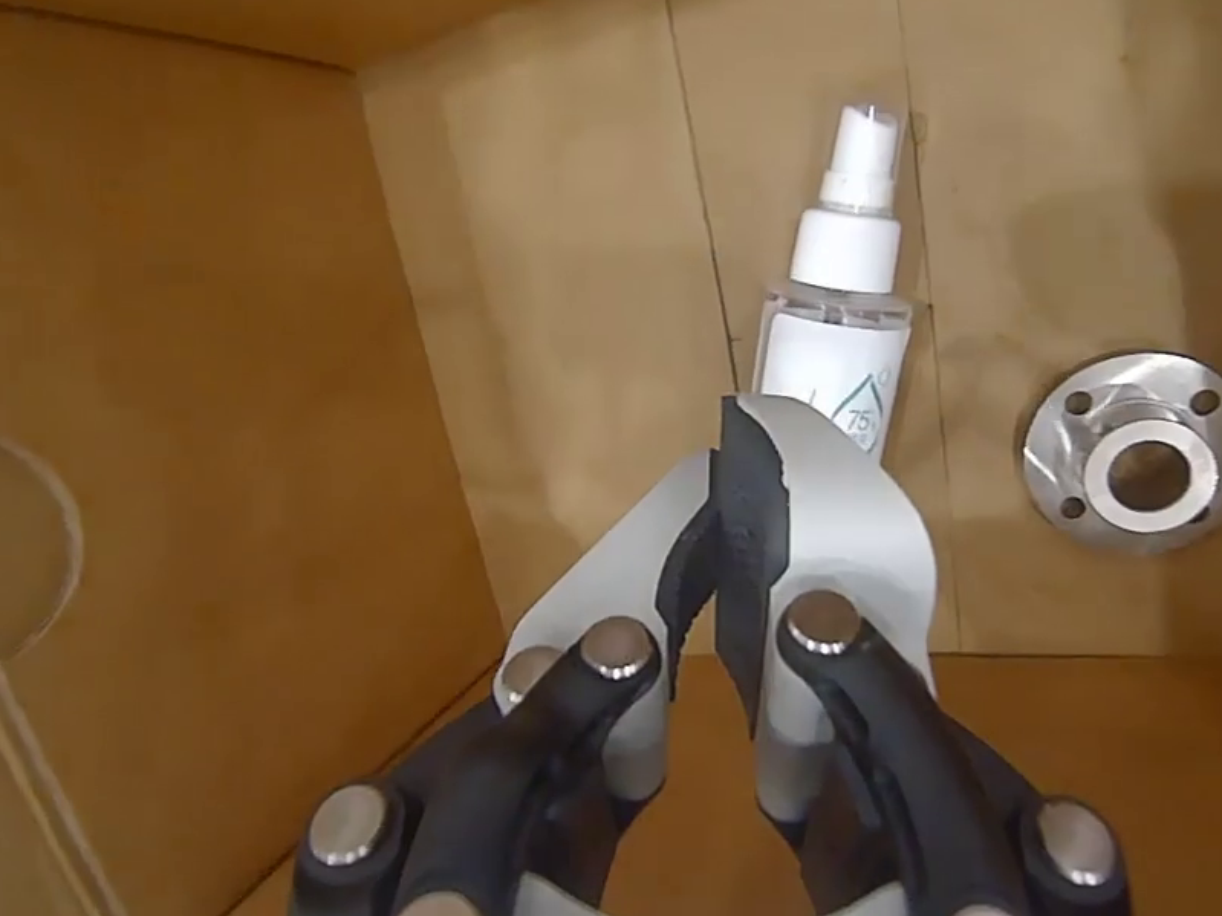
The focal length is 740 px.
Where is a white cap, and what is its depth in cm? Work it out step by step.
Position in the image: (848, 243)
Edge pixels: (840, 289), (866, 106)
Size in pixels = sqrt((866 - 840)**2 + (289 - 106)**2) = 185 px
True size ~ 4.5 cm
Depth = focal length * true size / size in pixels = 740 * 4.5 / 185 = 18.0 cm
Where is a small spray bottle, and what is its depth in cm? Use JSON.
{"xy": [834, 328], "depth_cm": 17.8}
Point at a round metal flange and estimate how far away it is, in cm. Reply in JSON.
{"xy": [1140, 450], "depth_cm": 19.1}
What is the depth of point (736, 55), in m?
0.20
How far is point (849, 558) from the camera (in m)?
0.10
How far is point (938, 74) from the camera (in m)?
0.19
